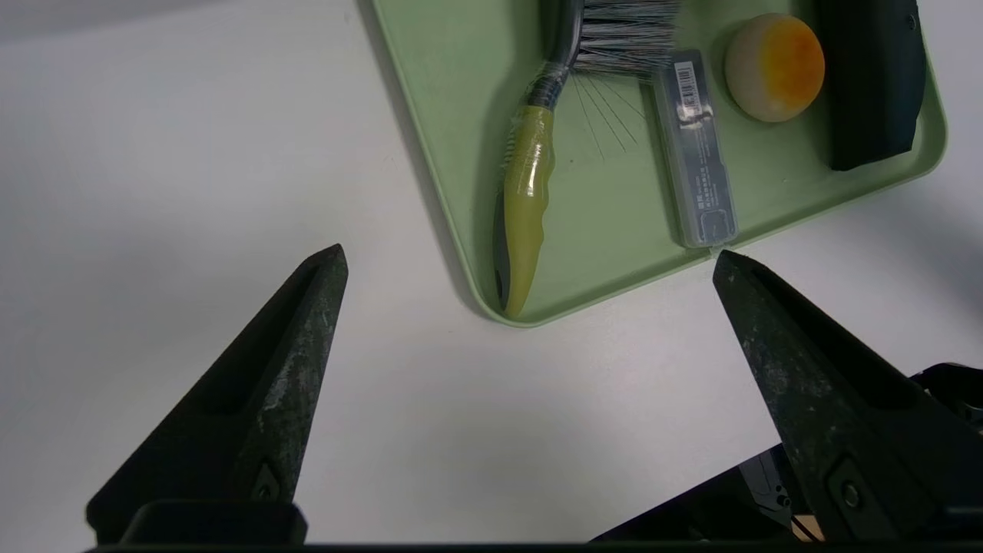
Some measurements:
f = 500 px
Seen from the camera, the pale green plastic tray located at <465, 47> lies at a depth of 0.294 m.
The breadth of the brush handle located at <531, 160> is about 0.024 m.
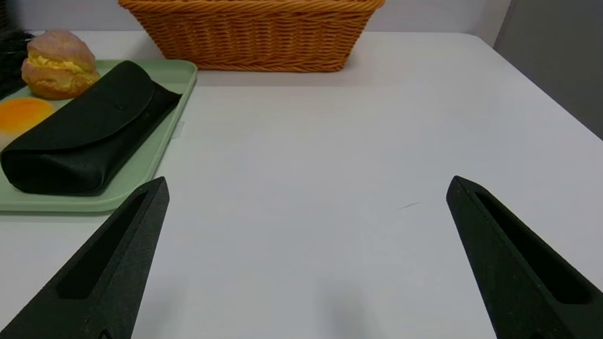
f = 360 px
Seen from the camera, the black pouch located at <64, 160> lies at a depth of 0.260 m.
